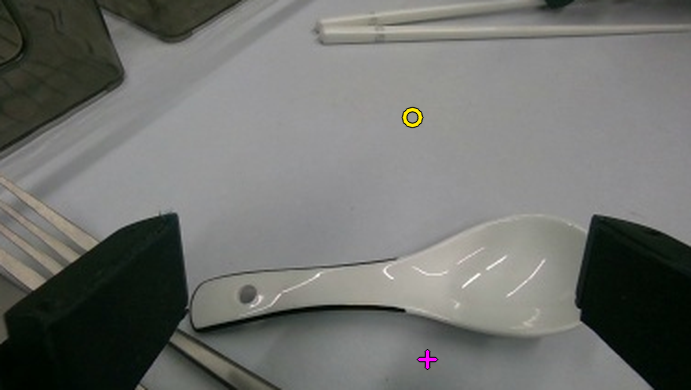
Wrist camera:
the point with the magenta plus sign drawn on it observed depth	5.1 inches
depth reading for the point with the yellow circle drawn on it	7.7 inches
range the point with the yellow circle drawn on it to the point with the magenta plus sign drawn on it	4.5 inches
